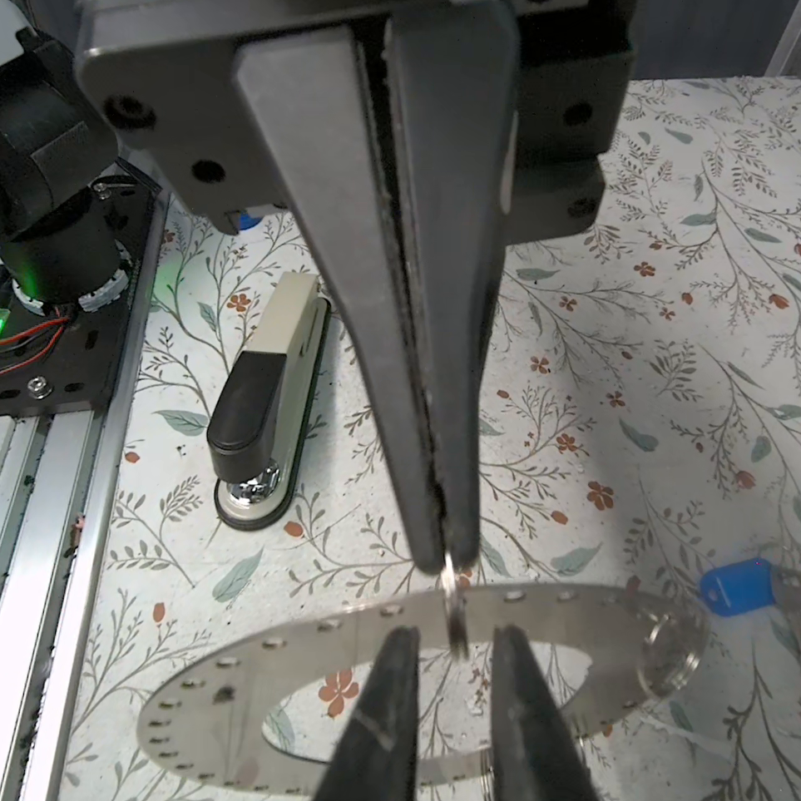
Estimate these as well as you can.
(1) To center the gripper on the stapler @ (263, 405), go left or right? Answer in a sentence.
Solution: In the photo, the stapler @ (263, 405) is found to the left of the gripper.
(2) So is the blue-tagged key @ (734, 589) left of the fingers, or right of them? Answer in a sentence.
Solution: To line up with the blue-tagged key @ (734, 589), the gripper must shift right.
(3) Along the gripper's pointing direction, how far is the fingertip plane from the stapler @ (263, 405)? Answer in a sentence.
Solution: For the fingertips to be even with the stapler @ (263, 405), the arm must advance 7.0in.
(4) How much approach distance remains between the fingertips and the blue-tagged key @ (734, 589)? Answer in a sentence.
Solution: The forward distance from the fingertips along the approach axis to the blue-tagged key @ (734, 589) is 5.8in.
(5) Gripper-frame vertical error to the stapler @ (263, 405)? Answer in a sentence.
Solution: The gripper's vertical error to the stapler @ (263, 405), expressed in its own frame, is 2.7in down.
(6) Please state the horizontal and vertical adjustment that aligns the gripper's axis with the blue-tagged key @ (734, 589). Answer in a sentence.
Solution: The sideways and vertical offset from the gripper's axis to the blue-tagged key @ (734, 589) is 5.9in right and 6.3in down.
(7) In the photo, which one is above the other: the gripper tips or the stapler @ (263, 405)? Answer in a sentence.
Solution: The stapler @ (263, 405) appears above the gripper tips in the photo.
